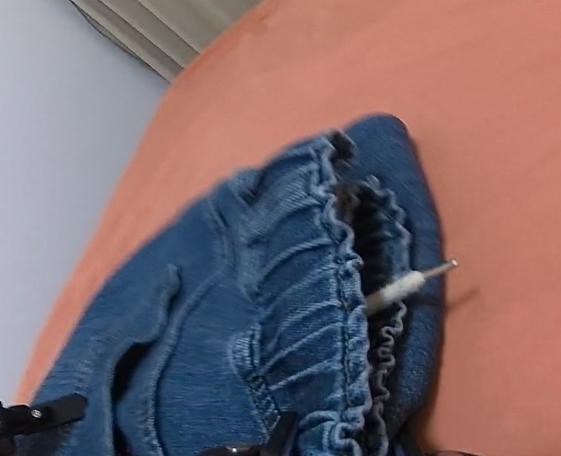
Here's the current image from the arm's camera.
What's the range from the camera to point (x=550, y=417)? (in cm) Roughly is fine. Reply in plain English. -> 11 centimeters, roughly.
What depth would a depth sensor at the camera report for point (x=482, y=341)? (in cm) Roughly is fine. Reply in plain English. -> That's 14 centimeters.
Estimate the distance from the camera to point (x=129, y=232). (in cm) Roughly is fine. Reply in plain English. -> Maybe 49 centimeters.
Which is farther out, point (x=499, y=405) or point (x=77, y=203)? Reply in plain English. -> Point (x=77, y=203), I'd say.
